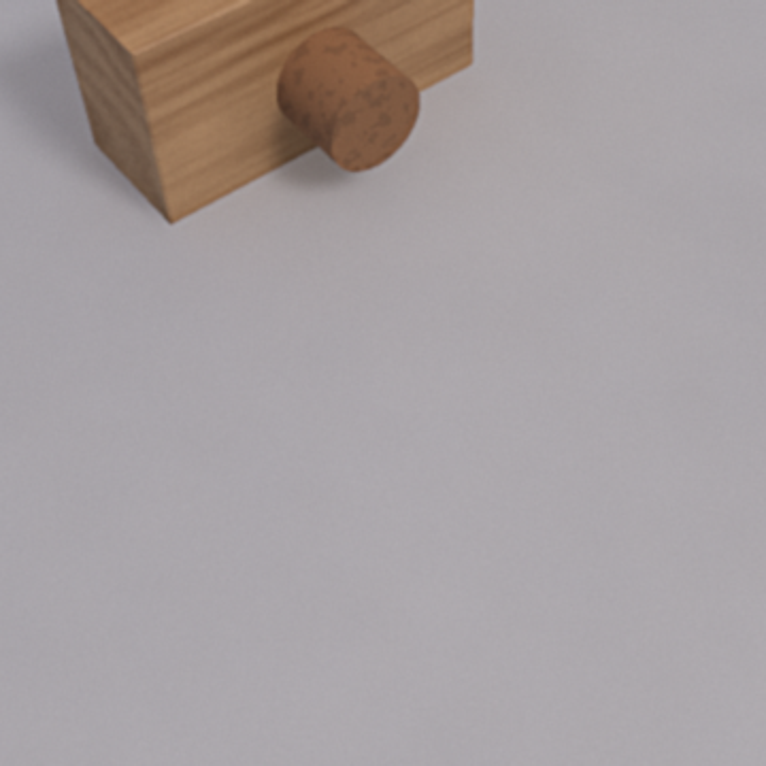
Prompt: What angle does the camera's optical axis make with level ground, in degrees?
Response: 53

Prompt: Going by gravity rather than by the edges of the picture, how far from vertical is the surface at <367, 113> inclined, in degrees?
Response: 0

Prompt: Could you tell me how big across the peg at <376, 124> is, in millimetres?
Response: 20

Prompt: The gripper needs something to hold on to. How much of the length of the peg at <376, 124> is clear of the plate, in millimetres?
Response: 17

